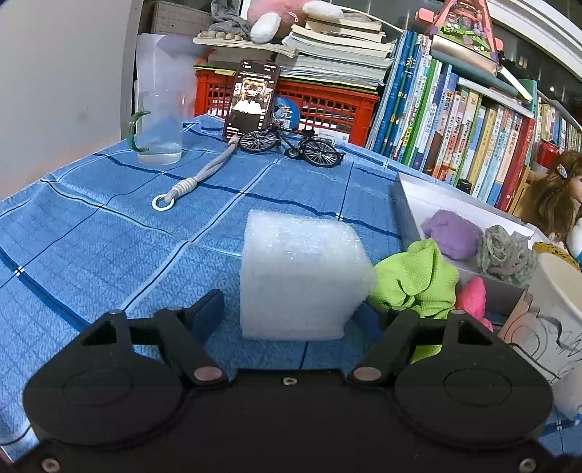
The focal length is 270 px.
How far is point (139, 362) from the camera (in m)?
0.057
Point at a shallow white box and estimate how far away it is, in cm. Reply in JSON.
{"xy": [417, 197], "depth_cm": 37.3}
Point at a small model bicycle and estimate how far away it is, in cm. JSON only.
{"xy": [314, 150], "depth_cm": 45.7}
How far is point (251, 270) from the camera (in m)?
0.116
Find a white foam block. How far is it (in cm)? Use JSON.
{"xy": [308, 271], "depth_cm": 11.8}
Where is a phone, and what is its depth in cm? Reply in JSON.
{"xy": [255, 79], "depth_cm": 43.5}
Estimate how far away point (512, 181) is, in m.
0.441
